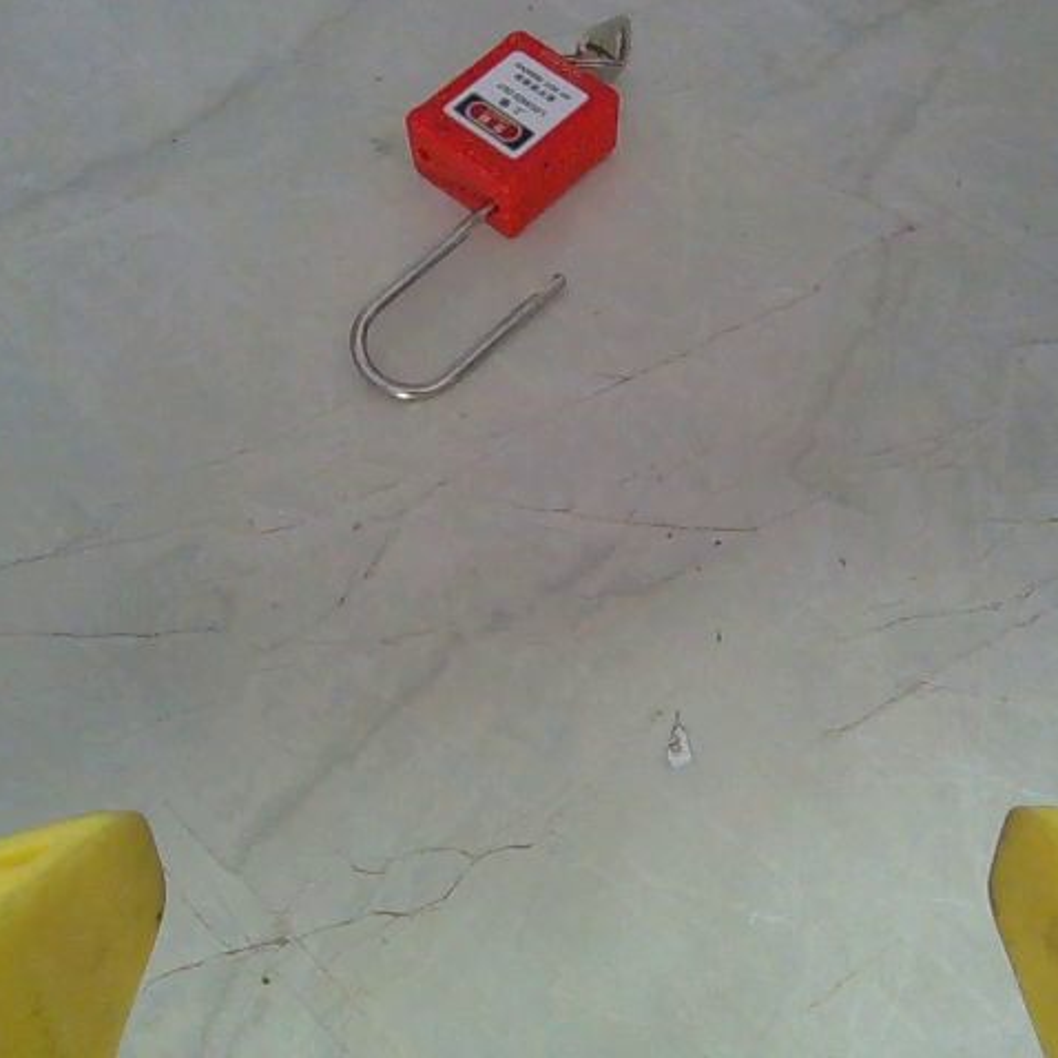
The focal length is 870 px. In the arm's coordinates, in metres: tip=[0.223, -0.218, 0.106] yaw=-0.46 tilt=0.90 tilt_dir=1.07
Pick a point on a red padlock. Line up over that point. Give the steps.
Red padlock: pixel (514, 127)
Spot straight below the gripper: (550, 898)
Error right in the picture ≈ -0.011 m
Error up in the picture ≈ 0.187 m
Picture right, in the arm's axes = (cos(yaw), sin(yaw)) = (cos(-0.46), sin(-0.46)) = (0.896, -0.444)
Picture up, in the arm's axes = (-sin(yaw), cos(yaw)) = (0.444, 0.896)
Move = error right × picture right + error up × picture up = -0.011 × (0.896, -0.444) + 0.187 × (0.444, 0.896) = (0.073, 0.172) m
Target = tip + move = (0.223, -0.218) + (0.073, 0.172) = (0.296, -0.046) m
Length of the move = √(0.073² + 0.172²) = 0.187 m
Lined up before the move (within 0.02 m)? 0.187 ≥ 0.02, so no
